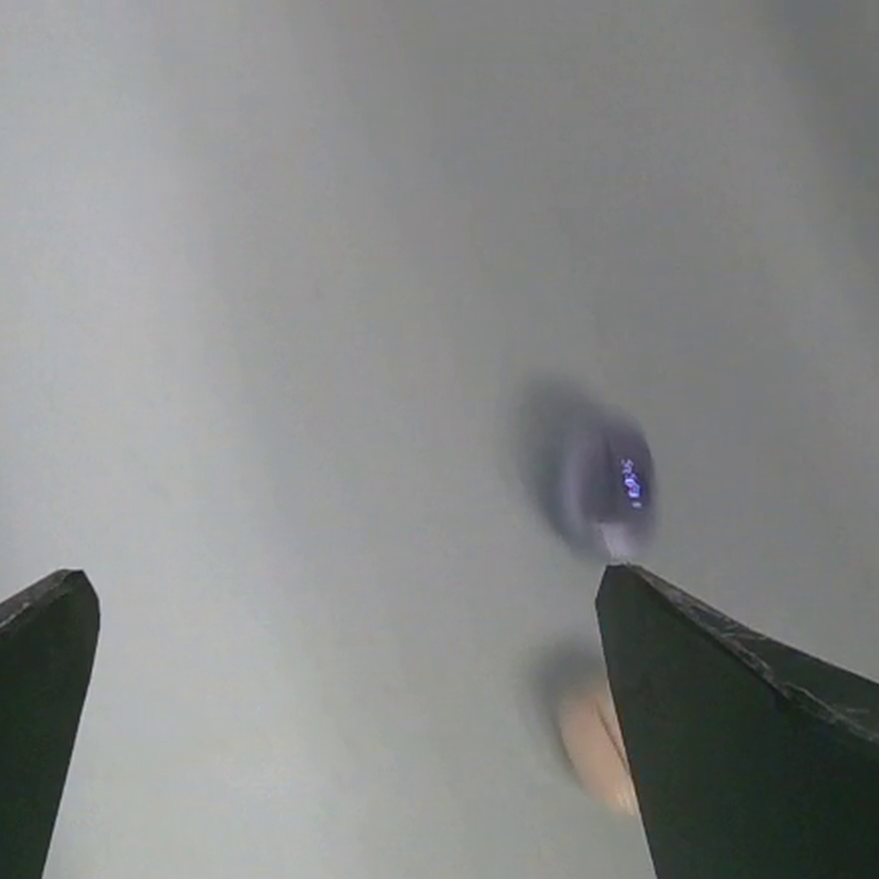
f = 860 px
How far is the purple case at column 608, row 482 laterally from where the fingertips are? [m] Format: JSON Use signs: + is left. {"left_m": -0.114}
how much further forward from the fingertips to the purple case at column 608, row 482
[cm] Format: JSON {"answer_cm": 16.5}
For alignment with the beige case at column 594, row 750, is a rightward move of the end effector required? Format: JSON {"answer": true}
